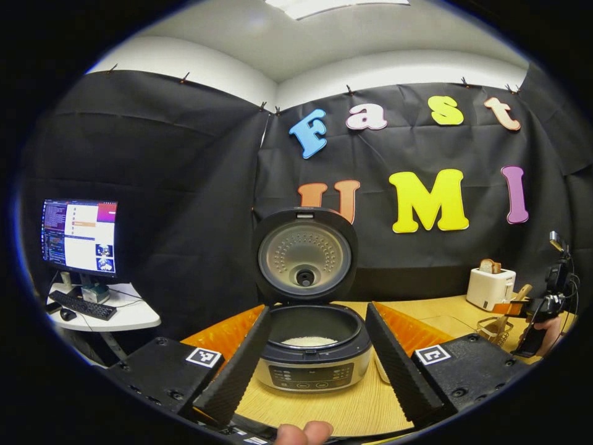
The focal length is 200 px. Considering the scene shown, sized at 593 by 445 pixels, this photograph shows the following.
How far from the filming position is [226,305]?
0.919 metres

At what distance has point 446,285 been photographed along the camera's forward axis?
596 millimetres

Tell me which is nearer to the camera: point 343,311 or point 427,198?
point 343,311

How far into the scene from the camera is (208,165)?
0.902 meters

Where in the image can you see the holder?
(485, 327)

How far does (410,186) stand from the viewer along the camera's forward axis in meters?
0.696

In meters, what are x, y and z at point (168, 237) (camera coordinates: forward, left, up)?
(0.758, 0.585, -0.074)

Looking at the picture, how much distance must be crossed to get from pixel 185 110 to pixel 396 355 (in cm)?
118.2

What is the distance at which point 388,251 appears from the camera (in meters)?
0.730

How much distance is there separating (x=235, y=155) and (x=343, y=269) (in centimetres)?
94.1

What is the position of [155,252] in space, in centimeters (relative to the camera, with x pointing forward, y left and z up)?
(71.0, 63.8, -14.6)

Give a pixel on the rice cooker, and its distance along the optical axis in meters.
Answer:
(309, 365), 0.189 meters

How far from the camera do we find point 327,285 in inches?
16.00

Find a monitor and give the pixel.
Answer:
[78, 238]

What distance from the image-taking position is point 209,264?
889mm

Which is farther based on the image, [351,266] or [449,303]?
[449,303]

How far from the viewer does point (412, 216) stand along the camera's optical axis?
688 mm

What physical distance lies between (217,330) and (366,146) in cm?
95.6

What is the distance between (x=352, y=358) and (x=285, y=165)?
3.460 feet

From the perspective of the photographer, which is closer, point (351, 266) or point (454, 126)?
point (351, 266)
